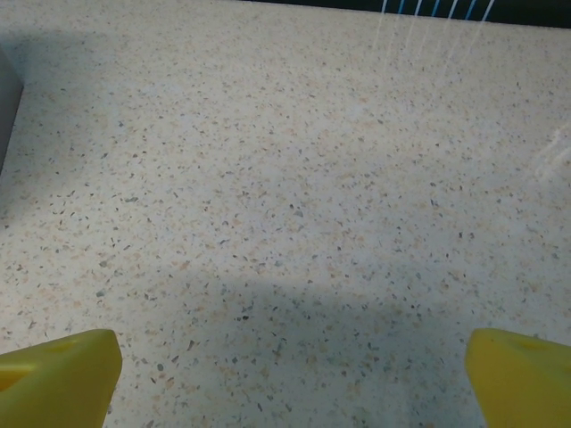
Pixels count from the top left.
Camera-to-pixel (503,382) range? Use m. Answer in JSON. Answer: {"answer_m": 0.079}
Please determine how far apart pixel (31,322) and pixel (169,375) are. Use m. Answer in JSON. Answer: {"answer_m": 0.074}
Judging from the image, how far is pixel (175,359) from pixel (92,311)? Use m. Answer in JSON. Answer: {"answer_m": 0.050}
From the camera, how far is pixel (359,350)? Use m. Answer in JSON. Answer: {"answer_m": 0.163}
